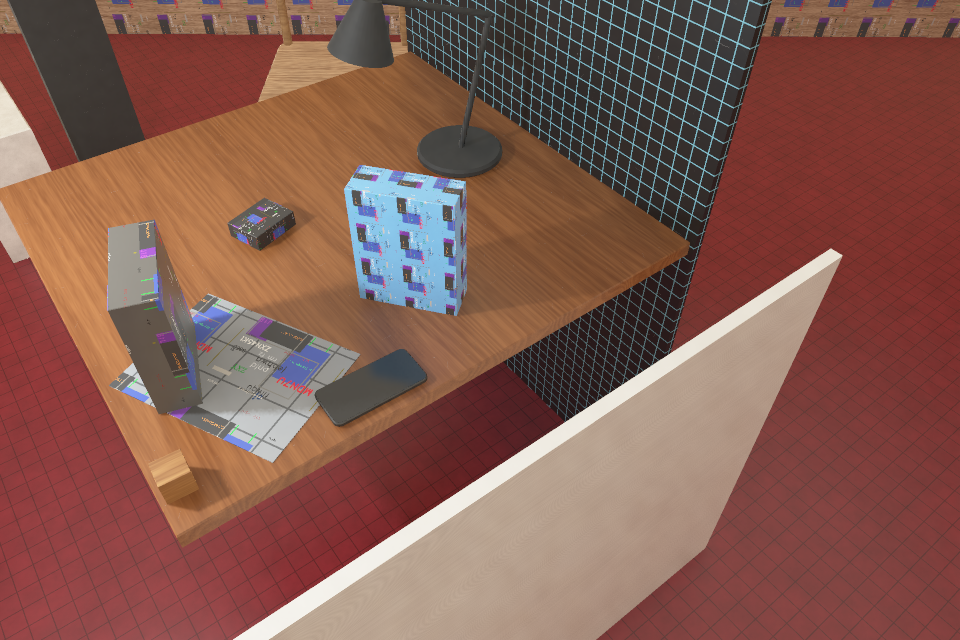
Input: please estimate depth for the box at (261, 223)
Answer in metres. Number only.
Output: 1.28
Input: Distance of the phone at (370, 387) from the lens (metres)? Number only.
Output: 1.06
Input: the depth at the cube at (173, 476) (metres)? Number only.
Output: 0.92
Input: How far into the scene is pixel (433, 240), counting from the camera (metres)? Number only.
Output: 1.07
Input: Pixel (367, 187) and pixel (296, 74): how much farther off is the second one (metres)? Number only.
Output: 1.25
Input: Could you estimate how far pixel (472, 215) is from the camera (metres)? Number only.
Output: 1.34
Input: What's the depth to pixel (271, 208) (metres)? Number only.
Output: 1.30
